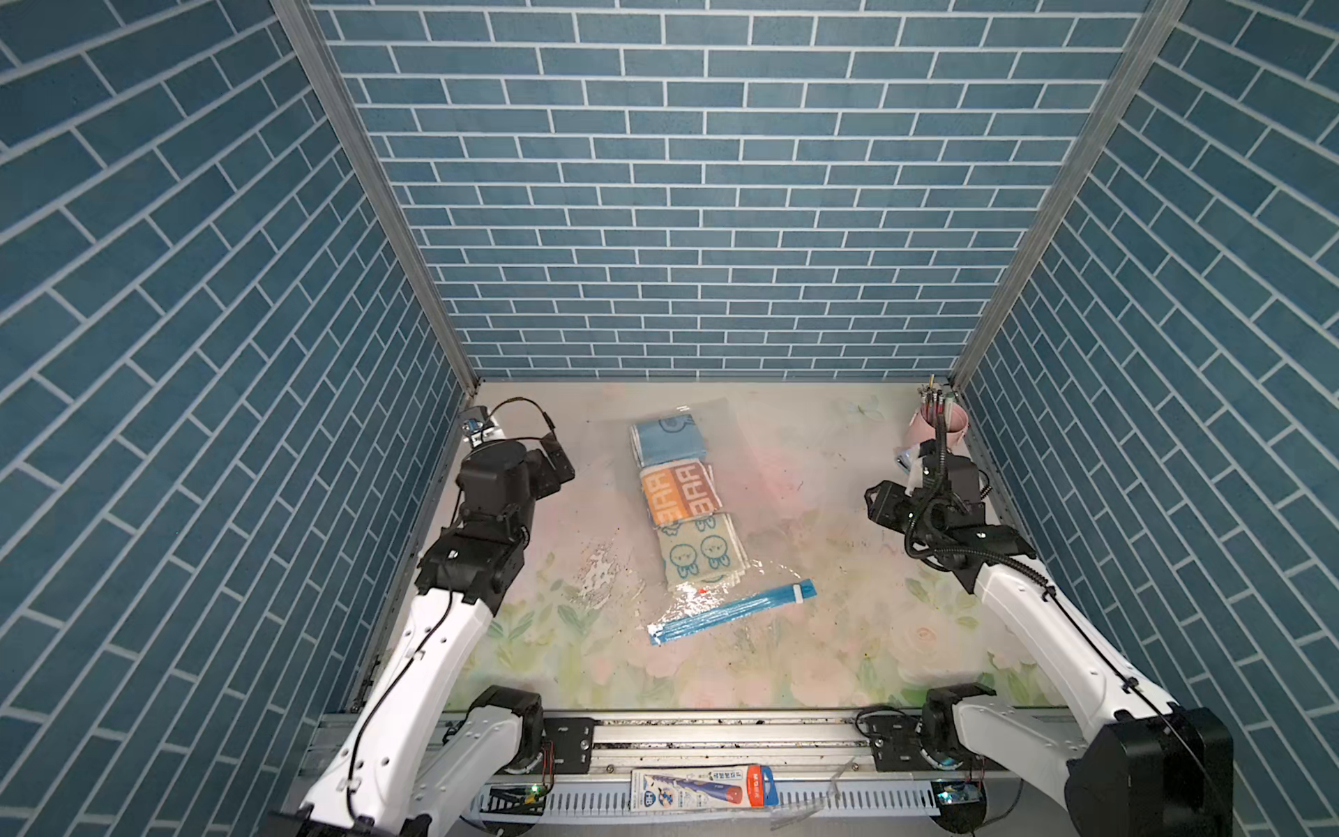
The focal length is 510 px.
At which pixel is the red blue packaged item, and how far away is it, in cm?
(724, 786), 71.0 cm
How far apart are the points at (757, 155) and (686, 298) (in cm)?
31.4
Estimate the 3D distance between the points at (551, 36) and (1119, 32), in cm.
82.4
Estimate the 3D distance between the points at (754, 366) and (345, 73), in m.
0.907
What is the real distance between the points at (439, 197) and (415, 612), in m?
0.763
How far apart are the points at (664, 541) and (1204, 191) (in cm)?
92.8
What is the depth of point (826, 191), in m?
0.916
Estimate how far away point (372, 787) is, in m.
0.387
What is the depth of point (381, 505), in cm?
92.6
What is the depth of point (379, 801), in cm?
38.3
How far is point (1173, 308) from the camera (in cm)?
71.2
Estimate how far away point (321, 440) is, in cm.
77.4
